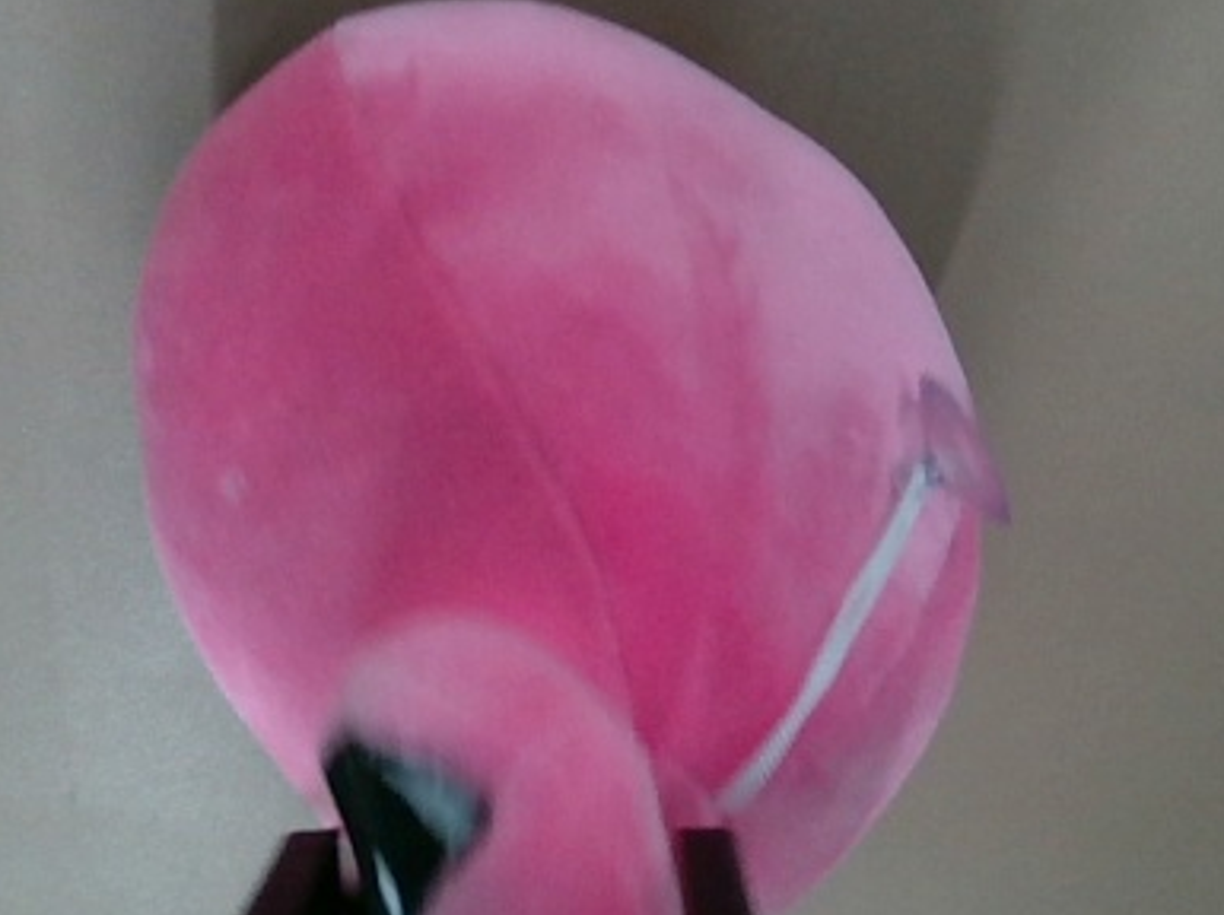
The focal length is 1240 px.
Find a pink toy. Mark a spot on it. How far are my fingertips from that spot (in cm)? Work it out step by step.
Where the fingertips would meet: pixel (508, 891), depth ≈ 16.4 cm
Pink toy: pixel (570, 471), depth ≈ 16.5 cm
Ahead = object depth - fingertip depth = 16.5 - 16.4 = 0.1 cm
Right of the fingertips ≈ 0.8 cm
Down from the fingertips ≈ -5.6 cm
Total distance = sqrt(ahead^2 + right^2 + down^2) = sqrt(0.1^2 + 0.8^2 + (-5.6)^2) = 5.7 cm
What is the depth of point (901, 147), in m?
0.281
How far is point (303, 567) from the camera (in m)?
0.171
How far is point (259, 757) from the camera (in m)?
0.360
